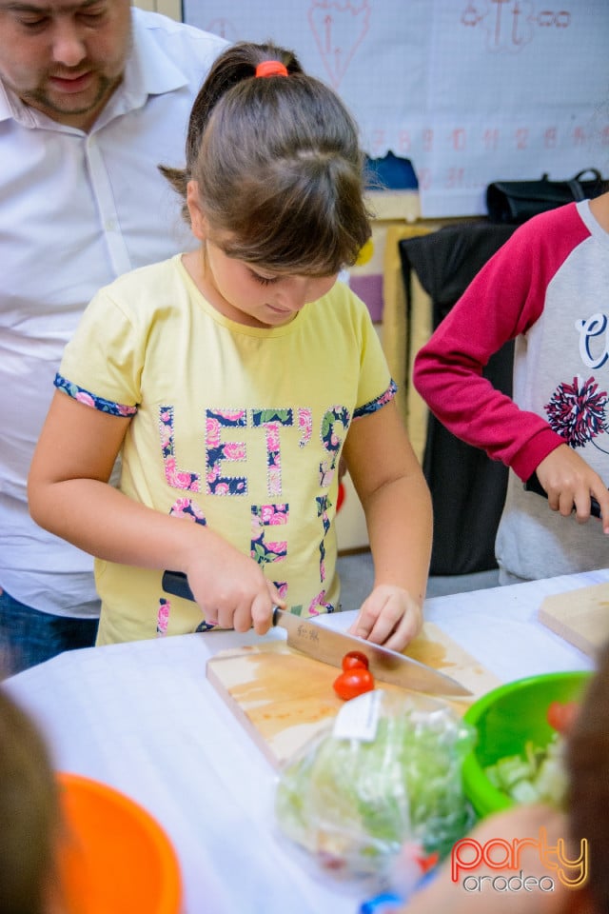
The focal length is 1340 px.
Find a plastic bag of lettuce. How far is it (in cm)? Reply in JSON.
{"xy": [378, 784], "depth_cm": 110.7}
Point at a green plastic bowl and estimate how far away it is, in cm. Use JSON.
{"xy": [513, 729], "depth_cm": 121.8}
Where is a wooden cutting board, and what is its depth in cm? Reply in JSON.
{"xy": [309, 691], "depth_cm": 132.4}
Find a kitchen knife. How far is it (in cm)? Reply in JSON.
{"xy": [345, 643], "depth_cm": 135.9}
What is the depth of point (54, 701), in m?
1.323
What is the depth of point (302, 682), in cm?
134.1
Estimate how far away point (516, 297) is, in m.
1.771
